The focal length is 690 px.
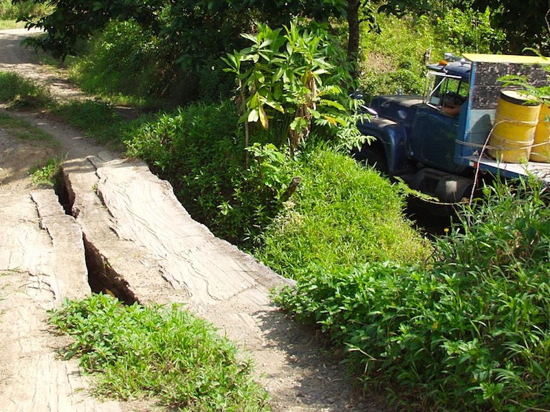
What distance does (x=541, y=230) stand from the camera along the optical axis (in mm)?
4053

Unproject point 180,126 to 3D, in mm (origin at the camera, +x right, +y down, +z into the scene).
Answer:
(-1202, -1009, 8688)

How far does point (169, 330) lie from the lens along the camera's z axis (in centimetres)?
421

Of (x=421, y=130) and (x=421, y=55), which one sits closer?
(x=421, y=130)

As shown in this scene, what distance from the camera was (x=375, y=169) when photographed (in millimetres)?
9071

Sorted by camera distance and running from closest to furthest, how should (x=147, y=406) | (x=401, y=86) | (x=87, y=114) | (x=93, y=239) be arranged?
(x=147, y=406) < (x=93, y=239) < (x=87, y=114) < (x=401, y=86)

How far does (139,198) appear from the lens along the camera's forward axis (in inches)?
289

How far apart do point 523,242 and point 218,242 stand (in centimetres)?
301

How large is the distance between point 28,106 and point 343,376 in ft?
29.0

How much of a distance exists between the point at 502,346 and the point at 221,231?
4582mm

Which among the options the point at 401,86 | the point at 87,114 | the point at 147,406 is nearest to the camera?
the point at 147,406

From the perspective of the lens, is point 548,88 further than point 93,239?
No

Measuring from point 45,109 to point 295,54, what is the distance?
544 cm

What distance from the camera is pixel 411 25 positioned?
1761 cm

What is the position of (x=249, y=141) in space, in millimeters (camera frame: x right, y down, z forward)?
(-294, -751, 8010)

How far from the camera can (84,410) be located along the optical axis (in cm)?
363

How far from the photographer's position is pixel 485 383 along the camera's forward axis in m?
3.43

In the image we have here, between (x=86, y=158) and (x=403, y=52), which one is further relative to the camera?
(x=403, y=52)

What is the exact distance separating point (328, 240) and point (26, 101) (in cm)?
673

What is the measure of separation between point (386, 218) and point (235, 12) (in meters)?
4.24

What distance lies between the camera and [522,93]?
4464 millimetres

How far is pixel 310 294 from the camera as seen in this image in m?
4.89

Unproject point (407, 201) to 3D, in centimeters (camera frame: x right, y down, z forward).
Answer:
(168, -6, 879)
